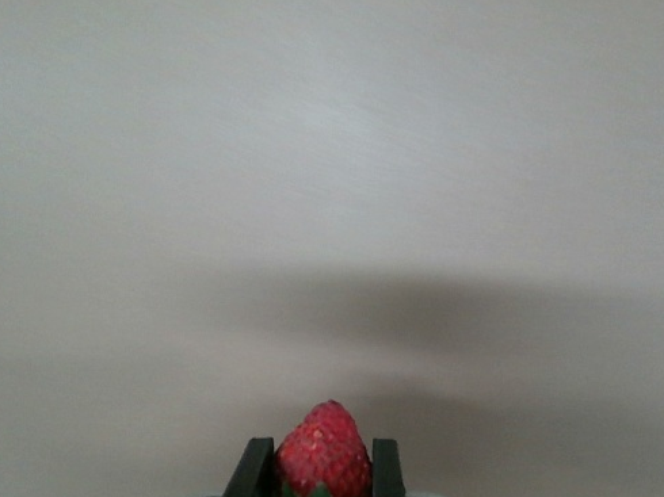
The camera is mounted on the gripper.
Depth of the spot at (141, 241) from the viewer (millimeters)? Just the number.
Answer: 257
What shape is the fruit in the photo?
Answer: Roughly conical, with a rounded tip
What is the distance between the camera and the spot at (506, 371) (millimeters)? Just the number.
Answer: 241
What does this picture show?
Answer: A red strawberry sits between two dark gripper fingers in front of a plain greyish surface.
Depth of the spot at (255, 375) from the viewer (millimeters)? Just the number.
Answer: 255
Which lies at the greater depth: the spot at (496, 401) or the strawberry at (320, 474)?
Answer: spot at (496, 401)
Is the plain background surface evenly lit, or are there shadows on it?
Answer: There are soft, dark shadows across the lower part of the surface.
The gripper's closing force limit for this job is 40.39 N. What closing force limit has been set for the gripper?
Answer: The closing force limit is 40.39 N.
